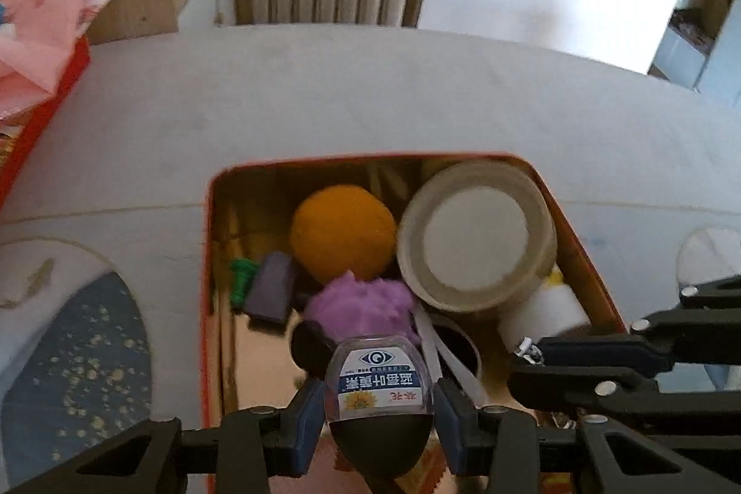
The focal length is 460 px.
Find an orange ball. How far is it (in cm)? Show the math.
Location: (344, 229)
Endpoints: (290, 236), (396, 230)
Apparent span = sqrt((396 - 290)^2 + (236 - 230)^2) = 106 px
Physical span: about 5.2 cm
Depth = focal length * physical span / apparent span = 460 * 5.2 / 106 = 22.6 cm
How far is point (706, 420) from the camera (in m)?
0.093
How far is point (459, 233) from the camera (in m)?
0.215
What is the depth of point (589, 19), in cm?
108.5
